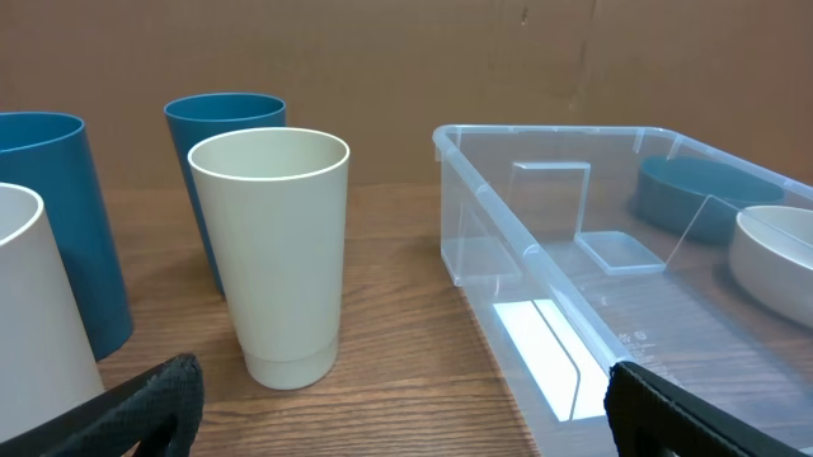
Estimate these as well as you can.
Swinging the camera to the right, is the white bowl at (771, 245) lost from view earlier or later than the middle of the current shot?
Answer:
later
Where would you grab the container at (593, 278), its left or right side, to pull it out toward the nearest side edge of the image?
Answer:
right
